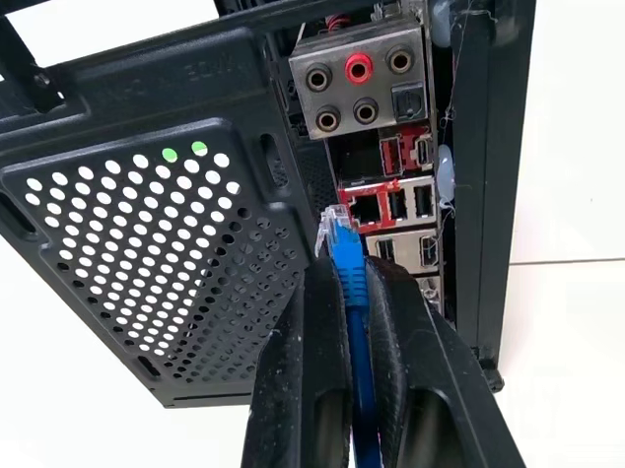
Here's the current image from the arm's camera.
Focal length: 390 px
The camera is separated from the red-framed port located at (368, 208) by 14 centimetres.
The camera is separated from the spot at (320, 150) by 13 centimetres.
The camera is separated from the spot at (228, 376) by 21 centimetres.
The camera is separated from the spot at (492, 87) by 11 centimetres.
